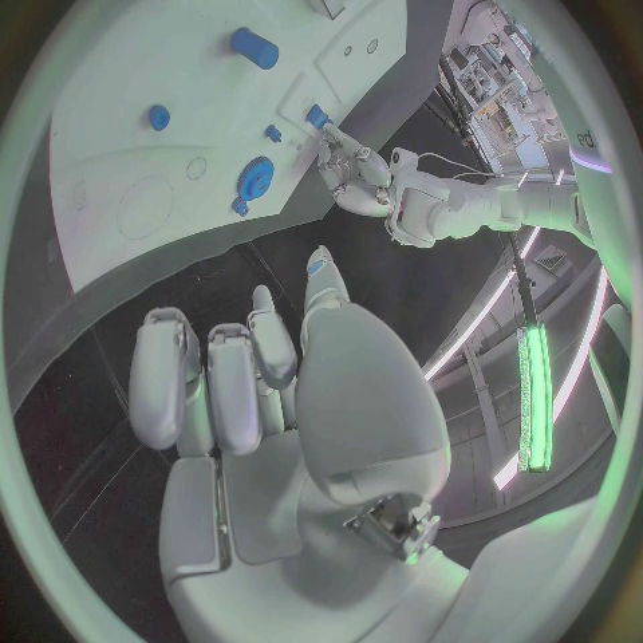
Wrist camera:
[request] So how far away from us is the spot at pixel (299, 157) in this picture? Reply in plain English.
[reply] The camera is separated from the spot at pixel (299, 157) by 27.8 cm.
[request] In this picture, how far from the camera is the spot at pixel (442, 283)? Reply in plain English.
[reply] The spot at pixel (442, 283) lies at roughly 102.0 cm from the camera.
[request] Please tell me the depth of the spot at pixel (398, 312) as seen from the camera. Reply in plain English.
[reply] In this image, the depth of the spot at pixel (398, 312) is roughly 106.6 cm.
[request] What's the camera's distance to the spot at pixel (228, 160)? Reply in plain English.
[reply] The range from the camera to the spot at pixel (228, 160) is 16.9 cm.
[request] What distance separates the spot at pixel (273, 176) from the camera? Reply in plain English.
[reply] Relative to the camera, the spot at pixel (273, 176) sits at a depth of 26.9 cm.
